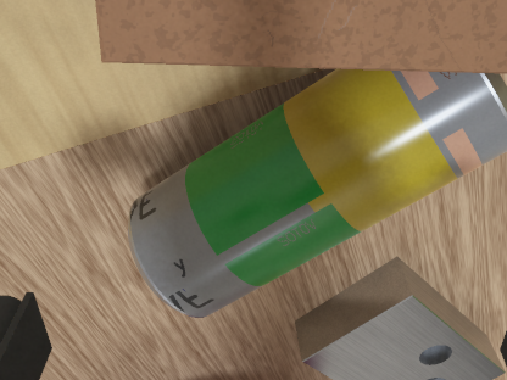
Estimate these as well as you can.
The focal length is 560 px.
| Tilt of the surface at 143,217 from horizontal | 79 degrees |
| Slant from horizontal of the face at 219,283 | 0 degrees |
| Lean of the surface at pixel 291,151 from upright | 32 degrees |
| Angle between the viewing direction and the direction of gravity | 40 degrees |
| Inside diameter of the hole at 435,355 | 17 mm |
